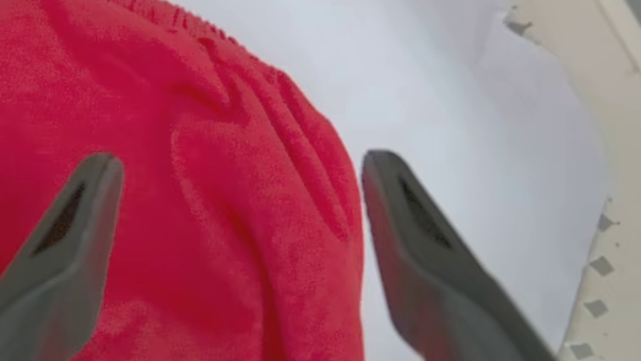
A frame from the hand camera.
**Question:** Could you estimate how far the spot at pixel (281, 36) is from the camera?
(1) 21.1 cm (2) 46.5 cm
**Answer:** 1

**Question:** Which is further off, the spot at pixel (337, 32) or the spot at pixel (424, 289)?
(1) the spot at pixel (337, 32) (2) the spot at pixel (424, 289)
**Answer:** 1

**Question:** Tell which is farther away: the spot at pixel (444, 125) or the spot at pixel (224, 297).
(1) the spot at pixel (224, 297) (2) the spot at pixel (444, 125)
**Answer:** 2

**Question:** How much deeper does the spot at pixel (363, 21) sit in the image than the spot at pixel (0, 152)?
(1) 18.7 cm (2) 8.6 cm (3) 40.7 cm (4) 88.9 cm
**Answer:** 2

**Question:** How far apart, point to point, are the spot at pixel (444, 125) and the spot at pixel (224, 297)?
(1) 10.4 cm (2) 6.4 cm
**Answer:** 1

